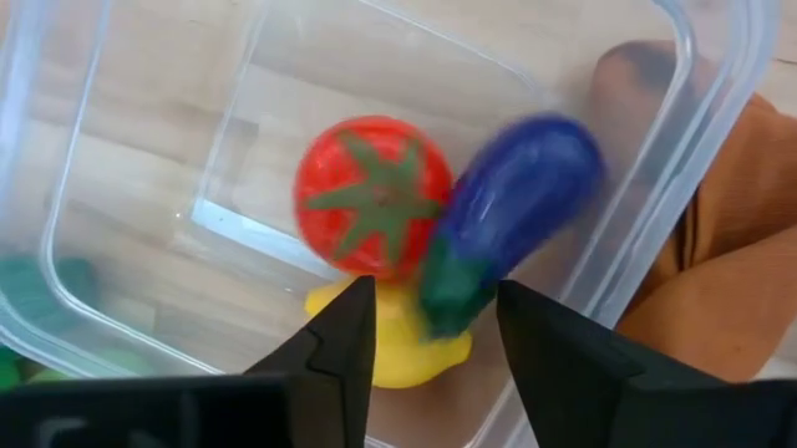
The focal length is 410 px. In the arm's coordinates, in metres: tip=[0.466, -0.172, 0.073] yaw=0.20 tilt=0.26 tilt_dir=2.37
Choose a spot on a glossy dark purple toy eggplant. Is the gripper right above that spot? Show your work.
Glossy dark purple toy eggplant: pixel (529, 181)
Where the gripper would land: (436, 285)
Gap right in the image ≈ 0.026 m
Gap up in the image ≈ 0.031 m
Image right, in the arm's axes = (cos(yaw), sin(yaw)) = (cos(0.20), sin(0.20)) = (0.980, 0.199)
Image up, in the arm's axes = (-sin(yaw), cos(yaw)) = (-0.199, 0.980)
Move = gap right × image right + gap up × image up = 0.026 × (0.980, 0.199) + 0.031 × (-0.199, 0.980) = (0.019, 0.036) m
Target = tip + move = (0.466, -0.172) + (0.019, 0.036) = (0.485, -0.136) m
Distance to move = √(0.019² + 0.036²) = 0.041 m
Lined up (within 0.02 m)? 0.041 ≥ 0.02, so no
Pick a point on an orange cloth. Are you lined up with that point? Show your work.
Orange cloth: pixel (712, 310)
Where the gripper would land: (436, 285)
Gap right in the image ≈ 0.080 m
Gap up in the image ≈ -0.007 m
Image right, in the arm's axes = (cos(yaw), sin(yaw)) = (cos(0.20), sin(0.20)) = (0.980, 0.199)
Image up, in the arm's axes = (-sin(yaw), cos(yaw)) = (-0.199, 0.980)
Move = gap right × image right + gap up × image up = 0.080 × (0.980, 0.199) + (-0.007) × (-0.199, 0.980) = (0.080, 0.009) m
Target = tip + move = (0.466, -0.172) + (0.080, 0.009) = (0.546, -0.163) m
Distance to move = √(0.080² + 0.009²) = 0.081 m
Lined up (within 0.02 m)? 0.081 ≥ 0.02, so no
